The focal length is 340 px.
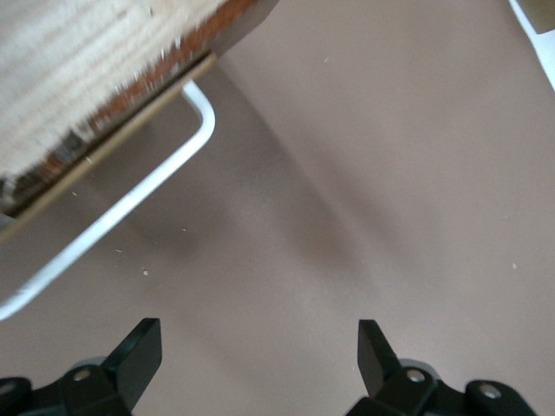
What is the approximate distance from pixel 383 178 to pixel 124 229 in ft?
0.94

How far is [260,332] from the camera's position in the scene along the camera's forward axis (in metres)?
0.36

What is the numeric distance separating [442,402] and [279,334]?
0.29m

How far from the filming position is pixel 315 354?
0.39 metres

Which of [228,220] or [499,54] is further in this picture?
[499,54]

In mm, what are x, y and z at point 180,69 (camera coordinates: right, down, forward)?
(-45, -65, 152)

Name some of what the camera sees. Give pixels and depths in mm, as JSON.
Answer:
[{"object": "handle", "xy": [131, 204], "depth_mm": 314}]

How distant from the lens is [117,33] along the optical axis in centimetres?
19.6

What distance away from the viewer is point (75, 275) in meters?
0.30

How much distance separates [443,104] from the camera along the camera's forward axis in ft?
1.37

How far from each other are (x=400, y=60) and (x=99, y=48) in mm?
329

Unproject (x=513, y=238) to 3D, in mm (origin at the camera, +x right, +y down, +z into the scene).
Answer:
(330, 38, 470)

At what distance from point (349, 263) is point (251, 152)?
0.17 meters

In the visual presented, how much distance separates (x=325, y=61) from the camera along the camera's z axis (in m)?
0.37

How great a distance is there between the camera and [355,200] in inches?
15.33

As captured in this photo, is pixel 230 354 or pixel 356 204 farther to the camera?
pixel 356 204

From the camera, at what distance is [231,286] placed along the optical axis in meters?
0.35

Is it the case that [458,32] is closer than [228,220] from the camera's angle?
No
